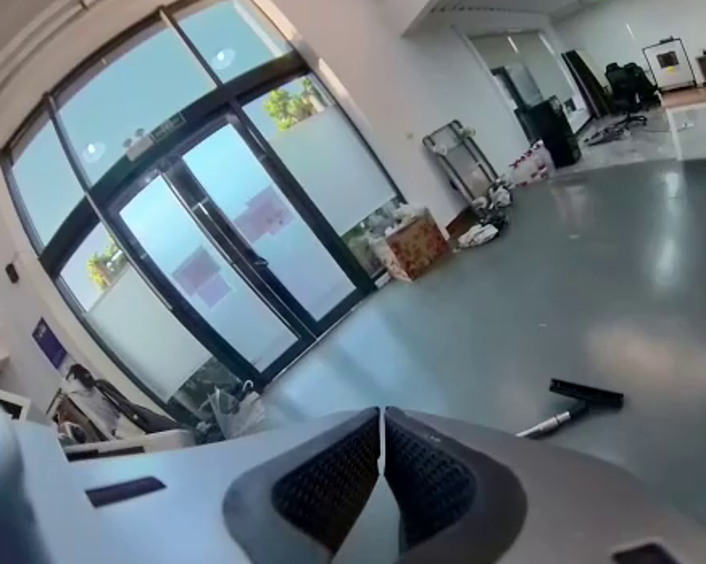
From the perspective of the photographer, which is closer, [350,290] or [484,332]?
[484,332]

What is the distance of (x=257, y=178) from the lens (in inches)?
87.76

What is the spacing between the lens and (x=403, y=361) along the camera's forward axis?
1417 millimetres

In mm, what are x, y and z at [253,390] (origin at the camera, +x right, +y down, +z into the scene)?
(-1062, 1130, 2385)

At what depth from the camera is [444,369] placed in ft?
3.778

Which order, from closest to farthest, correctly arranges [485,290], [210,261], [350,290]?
[485,290] < [210,261] < [350,290]

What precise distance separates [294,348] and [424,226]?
5.959 ft

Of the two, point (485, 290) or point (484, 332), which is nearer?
point (484, 332)

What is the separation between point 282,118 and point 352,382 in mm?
2546

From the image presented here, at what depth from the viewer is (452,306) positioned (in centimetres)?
153.7

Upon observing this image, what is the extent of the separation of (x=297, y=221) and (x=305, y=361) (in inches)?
54.28

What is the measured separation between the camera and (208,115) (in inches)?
78.54

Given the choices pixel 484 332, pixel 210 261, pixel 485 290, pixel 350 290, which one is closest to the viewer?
pixel 484 332

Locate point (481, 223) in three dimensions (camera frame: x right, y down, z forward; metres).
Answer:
(1.202, -0.570, 2.090)

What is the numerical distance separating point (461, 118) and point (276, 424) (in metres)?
3.718

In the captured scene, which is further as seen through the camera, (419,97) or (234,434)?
(419,97)

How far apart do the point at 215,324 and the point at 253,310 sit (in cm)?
41.2

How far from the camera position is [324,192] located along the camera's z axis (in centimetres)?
243.6

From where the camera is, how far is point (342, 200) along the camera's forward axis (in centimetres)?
250.0

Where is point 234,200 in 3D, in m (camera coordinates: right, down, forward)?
(-1.135, -0.772, 2.195)

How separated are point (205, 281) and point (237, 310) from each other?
1.358 feet

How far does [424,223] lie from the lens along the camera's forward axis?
2.267 metres

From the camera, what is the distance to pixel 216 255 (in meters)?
2.201
